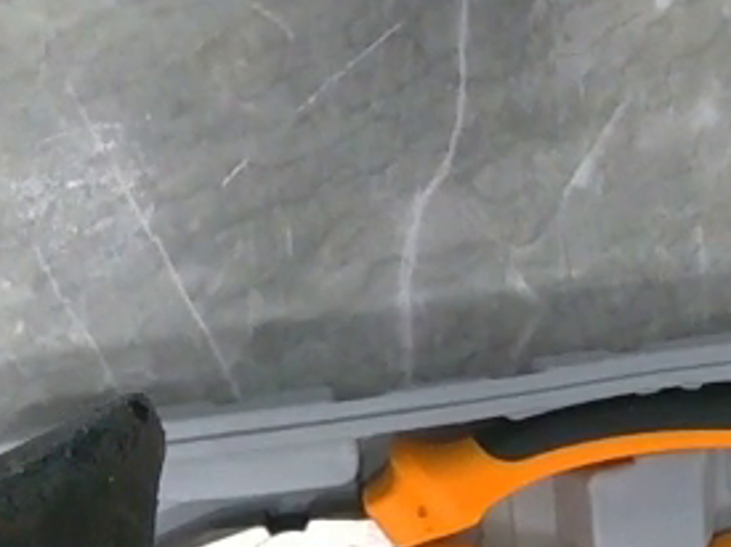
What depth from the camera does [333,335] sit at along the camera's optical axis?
0.860 ft

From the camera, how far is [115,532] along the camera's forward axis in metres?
0.137

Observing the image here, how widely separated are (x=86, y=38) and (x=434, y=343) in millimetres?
98

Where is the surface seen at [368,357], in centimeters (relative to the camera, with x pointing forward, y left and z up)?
(26.3, -0.2, -1.9)

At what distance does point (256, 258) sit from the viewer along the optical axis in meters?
0.258

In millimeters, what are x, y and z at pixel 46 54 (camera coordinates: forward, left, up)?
(249, 64, 45)

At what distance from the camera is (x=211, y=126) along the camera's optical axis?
0.252 m

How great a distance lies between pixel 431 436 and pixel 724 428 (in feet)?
0.211

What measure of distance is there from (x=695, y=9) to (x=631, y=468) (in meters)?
0.104

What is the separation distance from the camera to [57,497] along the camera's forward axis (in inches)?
4.82

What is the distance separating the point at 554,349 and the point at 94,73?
0.116 metres

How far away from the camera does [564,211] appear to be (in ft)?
0.848

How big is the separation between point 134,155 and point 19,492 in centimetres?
14.6

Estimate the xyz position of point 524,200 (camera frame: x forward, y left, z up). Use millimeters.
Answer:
(258, -37, 16)

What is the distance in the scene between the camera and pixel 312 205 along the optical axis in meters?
0.257

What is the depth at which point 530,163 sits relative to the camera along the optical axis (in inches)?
10.08

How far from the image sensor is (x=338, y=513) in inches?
9.84

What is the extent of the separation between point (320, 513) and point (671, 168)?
0.110 metres
